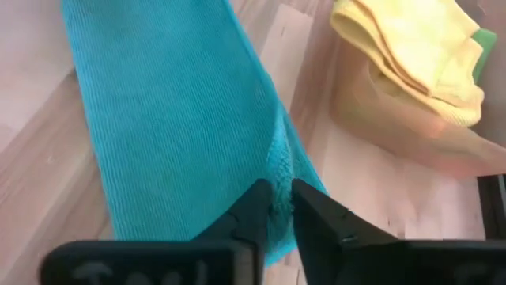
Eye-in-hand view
Query: Does the yellow towel at pixel (x=412, y=34) lie left or right of the jaws?
Result: Right.
Query: Does the teal microfiber towel at pixel (x=192, y=131) lie left or right of the jaws?
Result: Left.
Query: Report the depth value at the yellow towel at pixel (x=412, y=34). (Unit: metres)
Result: 0.21 m.
Query: Give the along-axis distance from the fingertip plane to the teal microfiber towel at pixel (x=192, y=131). (Unit: metres)
Result: 0.08 m.
Query: Using the camera on the wrist, should the hand be nudged up or down to point right at the yellow towel at pixel (x=412, y=34)?
Result: Up.
